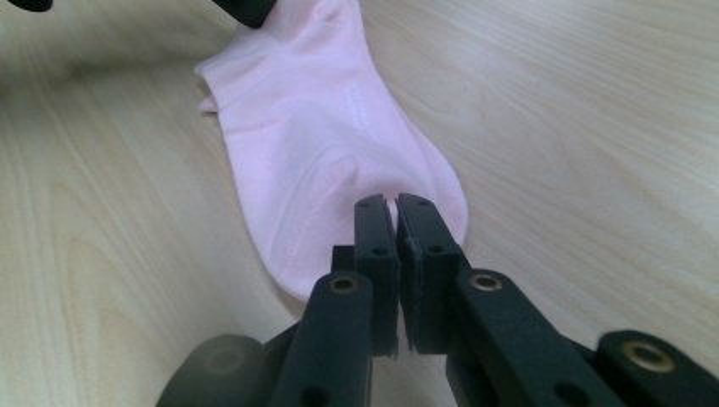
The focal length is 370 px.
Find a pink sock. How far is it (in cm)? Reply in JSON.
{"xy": [314, 128], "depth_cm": 16.7}
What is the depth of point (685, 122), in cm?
15.6
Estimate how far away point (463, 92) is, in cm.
18.1
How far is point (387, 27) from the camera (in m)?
0.22
